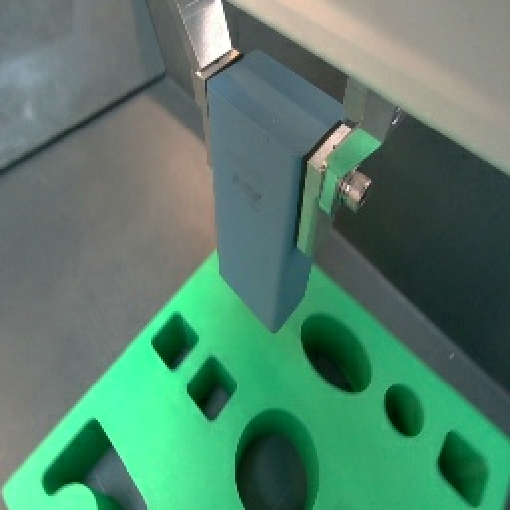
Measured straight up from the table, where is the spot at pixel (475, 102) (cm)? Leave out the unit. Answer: 22.8
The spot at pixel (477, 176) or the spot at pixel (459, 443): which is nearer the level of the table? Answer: spot at pixel (459, 443)
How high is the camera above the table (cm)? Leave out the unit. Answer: 26.4
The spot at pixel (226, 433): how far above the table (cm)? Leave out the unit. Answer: 4.9
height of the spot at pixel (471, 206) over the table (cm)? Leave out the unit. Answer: 8.9
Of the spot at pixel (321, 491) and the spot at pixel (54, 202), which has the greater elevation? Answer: spot at pixel (321, 491)
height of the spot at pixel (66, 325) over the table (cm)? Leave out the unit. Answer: 0.0
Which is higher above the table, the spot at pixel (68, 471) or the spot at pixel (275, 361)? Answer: spot at pixel (275, 361)
